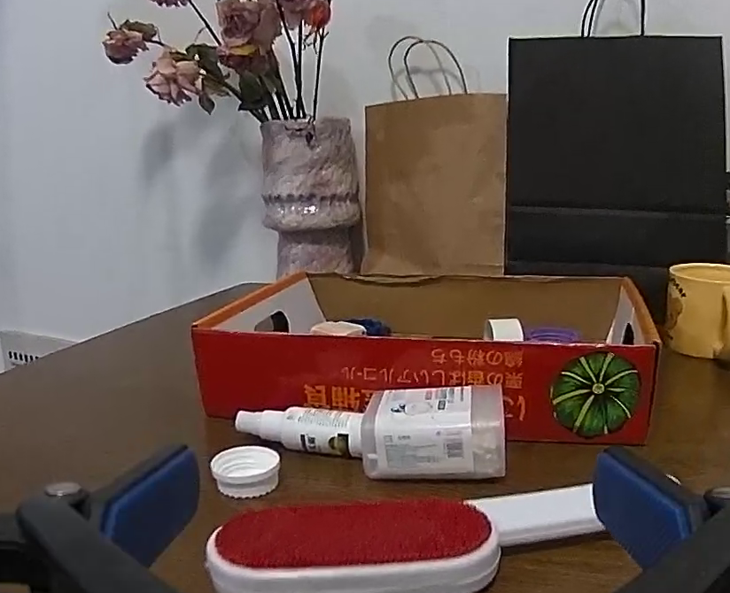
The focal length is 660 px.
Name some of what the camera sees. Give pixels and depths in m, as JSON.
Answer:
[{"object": "box", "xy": [368, 362], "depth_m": 0.434}, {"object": "spray bottle", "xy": [309, 426], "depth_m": 0.409}]

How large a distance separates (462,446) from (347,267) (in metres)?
0.554

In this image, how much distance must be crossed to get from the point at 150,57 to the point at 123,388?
71.9 cm

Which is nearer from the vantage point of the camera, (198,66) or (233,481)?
(233,481)

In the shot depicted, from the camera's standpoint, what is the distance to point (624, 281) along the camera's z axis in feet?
1.904

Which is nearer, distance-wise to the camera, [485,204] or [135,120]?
[485,204]

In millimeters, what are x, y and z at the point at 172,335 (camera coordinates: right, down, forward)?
(-215, 44, 714)

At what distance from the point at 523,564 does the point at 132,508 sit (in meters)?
0.238

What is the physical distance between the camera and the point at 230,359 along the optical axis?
466 mm

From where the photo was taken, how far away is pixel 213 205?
105.2 cm

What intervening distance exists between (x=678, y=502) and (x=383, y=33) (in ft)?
2.865

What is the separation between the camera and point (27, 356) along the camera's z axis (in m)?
1.358

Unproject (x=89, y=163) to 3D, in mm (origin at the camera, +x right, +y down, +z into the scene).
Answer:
(-525, -251, 1158)

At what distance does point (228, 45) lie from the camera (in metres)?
0.737

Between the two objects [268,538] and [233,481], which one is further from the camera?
[233,481]

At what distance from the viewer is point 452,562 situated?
0.258 metres

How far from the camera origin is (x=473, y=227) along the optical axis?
0.790 metres

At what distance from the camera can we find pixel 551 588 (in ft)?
0.879
